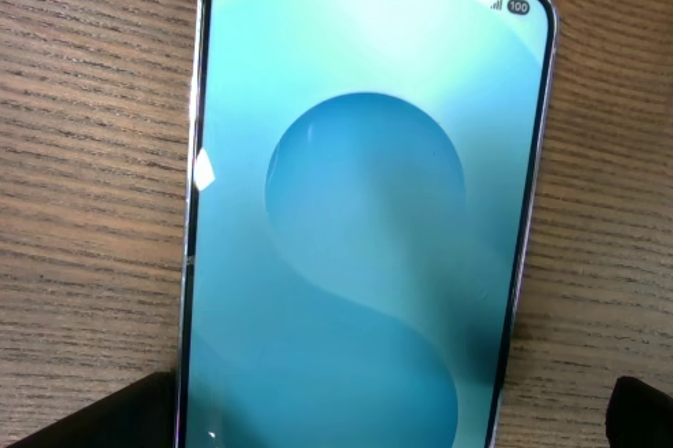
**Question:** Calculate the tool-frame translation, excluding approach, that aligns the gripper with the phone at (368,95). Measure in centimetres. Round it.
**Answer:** Left 1 cm, up 6 cm.

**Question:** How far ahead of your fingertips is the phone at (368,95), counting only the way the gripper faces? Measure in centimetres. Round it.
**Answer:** 2 cm.

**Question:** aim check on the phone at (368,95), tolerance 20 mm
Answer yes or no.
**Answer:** No.

